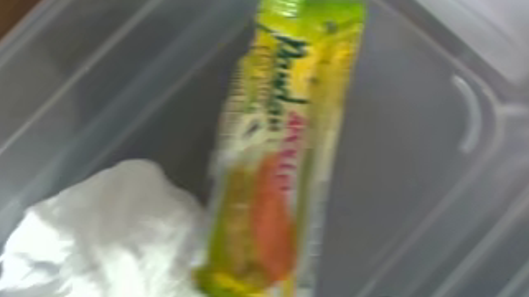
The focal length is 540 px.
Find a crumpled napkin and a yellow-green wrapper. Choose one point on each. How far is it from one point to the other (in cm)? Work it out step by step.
Crumpled napkin: at (117, 289), depth ~ 18.6 cm
Yellow-green wrapper: at (287, 155), depth ~ 19.9 cm
Gap in the image plane ~ 7.7 cm
Depth gap = 19.9 - 18.6 = 1.3 cm
Distance = sqrt(gap in the image plane**2 + depth gap**2) = sqrt(7.7**2 + 1.3**2) = 7.8 cm
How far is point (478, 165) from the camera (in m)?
0.22
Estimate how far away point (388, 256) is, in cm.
21.4
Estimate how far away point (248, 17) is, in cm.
24.1
